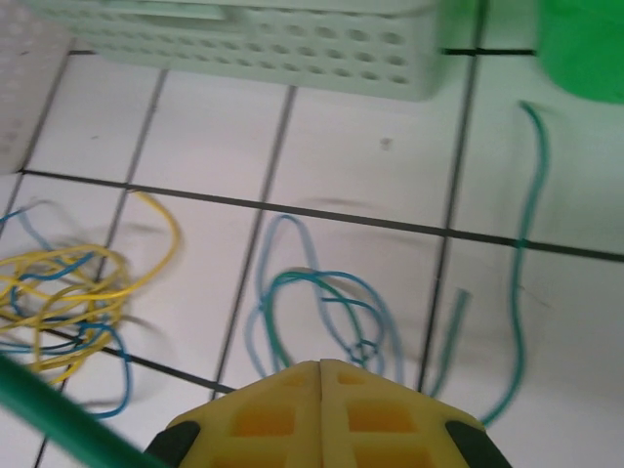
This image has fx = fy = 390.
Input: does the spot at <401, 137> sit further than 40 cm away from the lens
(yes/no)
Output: No.
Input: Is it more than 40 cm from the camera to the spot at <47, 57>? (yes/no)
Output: No.
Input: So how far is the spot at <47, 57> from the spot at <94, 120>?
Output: 5.7 cm.
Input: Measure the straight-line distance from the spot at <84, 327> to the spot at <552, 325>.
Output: 24.9 cm.
